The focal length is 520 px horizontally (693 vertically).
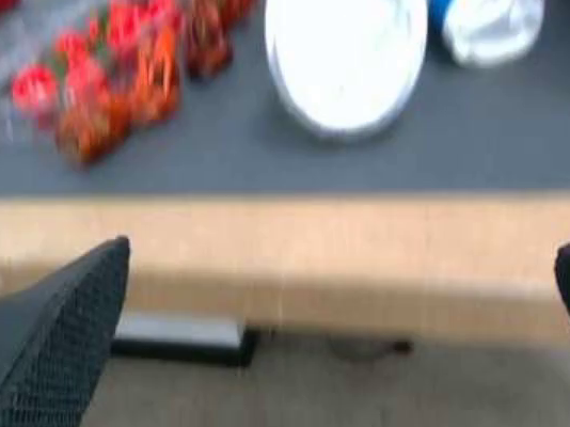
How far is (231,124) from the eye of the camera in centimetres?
34.7

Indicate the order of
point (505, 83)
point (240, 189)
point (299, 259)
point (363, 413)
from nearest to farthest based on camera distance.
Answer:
point (299, 259) < point (240, 189) < point (505, 83) < point (363, 413)

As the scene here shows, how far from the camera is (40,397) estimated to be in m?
0.08

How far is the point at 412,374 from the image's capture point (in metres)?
1.22

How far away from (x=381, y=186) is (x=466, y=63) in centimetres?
13.3

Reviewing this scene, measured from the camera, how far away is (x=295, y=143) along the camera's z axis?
0.32 metres

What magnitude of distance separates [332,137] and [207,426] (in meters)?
1.00

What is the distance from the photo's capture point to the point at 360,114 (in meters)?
0.29

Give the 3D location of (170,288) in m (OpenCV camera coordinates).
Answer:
(-0.055, 0.027, 0.250)

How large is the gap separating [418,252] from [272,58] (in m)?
0.12

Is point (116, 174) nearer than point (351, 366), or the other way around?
point (116, 174)

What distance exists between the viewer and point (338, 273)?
0.23 metres

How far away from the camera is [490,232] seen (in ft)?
0.76

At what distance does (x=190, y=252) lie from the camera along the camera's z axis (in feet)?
0.84

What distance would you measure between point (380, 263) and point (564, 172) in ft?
0.34

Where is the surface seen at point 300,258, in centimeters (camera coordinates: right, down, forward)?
(0.7, 1.6, 23.9)

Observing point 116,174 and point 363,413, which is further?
point 363,413

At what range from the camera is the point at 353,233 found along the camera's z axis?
0.25m

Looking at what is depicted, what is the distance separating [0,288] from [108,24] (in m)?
0.21

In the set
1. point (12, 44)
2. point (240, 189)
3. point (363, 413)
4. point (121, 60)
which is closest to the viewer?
point (240, 189)

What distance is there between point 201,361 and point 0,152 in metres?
1.01

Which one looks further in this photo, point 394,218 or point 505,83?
point 505,83

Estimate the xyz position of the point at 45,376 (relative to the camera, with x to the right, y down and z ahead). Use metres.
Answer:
(-0.040, 0.020, 0.086)
